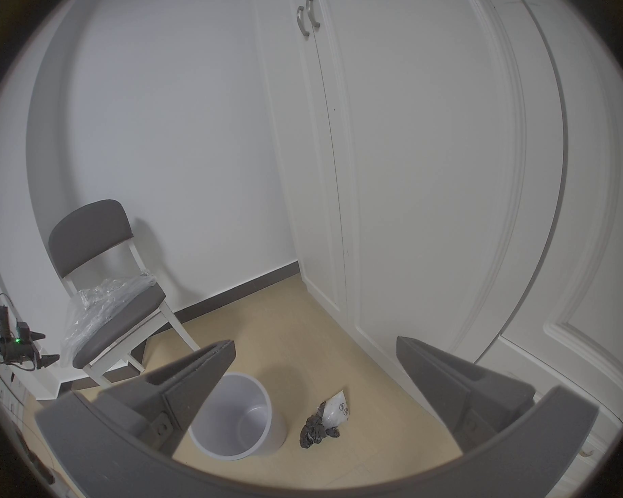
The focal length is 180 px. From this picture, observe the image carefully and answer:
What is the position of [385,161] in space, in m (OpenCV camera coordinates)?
(0.127, -0.151, 0.271)

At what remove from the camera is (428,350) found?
0.213 feet

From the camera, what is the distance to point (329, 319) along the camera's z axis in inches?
31.77

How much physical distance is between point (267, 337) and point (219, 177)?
0.804m

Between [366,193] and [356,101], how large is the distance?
0.597 ft

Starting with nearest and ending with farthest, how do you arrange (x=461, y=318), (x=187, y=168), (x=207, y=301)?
1. (x=461, y=318)
2. (x=187, y=168)
3. (x=207, y=301)

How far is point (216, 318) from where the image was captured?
35.37 inches

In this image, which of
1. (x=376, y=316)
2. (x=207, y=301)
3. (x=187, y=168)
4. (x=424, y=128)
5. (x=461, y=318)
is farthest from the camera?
(x=207, y=301)

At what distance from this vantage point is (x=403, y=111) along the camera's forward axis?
0.201m

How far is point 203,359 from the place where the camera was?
6.1 cm

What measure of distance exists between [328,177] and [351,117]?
16.5 cm

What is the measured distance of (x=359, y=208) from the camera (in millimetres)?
374

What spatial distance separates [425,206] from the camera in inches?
9.35

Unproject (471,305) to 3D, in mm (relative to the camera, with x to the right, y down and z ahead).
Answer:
(249, 85, 204)

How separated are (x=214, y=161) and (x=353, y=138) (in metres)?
0.720

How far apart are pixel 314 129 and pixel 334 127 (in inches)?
3.31

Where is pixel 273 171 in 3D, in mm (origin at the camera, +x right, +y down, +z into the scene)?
(-206, -415, 887)

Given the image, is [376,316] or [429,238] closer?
[429,238]

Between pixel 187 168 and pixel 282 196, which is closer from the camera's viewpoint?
pixel 187 168

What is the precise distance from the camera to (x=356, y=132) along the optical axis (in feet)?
0.972

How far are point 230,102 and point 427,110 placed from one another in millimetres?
896

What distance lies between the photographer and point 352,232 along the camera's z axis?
0.426 m

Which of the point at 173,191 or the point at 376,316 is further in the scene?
the point at 173,191
